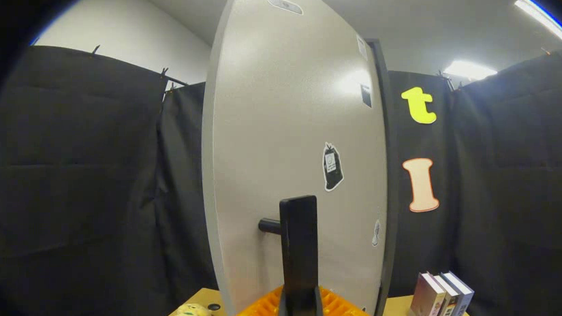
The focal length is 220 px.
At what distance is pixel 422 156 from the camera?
0.957 feet

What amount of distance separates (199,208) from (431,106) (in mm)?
419

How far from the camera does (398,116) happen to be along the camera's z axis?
0.309 m

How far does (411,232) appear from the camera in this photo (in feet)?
0.884

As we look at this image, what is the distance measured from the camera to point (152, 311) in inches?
9.26

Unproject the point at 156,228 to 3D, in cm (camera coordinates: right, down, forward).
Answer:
(-20.7, 11.9, 30.5)

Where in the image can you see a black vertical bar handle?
(299, 260)

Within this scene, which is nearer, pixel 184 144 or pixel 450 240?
pixel 450 240

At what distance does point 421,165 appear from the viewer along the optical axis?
28.9cm

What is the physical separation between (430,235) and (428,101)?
0.820 ft

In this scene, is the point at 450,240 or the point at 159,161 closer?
the point at 450,240

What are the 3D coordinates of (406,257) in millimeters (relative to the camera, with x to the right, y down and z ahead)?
(185, 164, 260)

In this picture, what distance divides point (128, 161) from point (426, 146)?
47.2cm

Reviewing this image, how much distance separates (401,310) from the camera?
0.165 m

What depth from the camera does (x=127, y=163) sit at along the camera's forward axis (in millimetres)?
301

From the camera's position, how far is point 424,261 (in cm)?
25.0

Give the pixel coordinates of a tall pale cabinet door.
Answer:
(287, 144)

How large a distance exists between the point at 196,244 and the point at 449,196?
0.404 meters
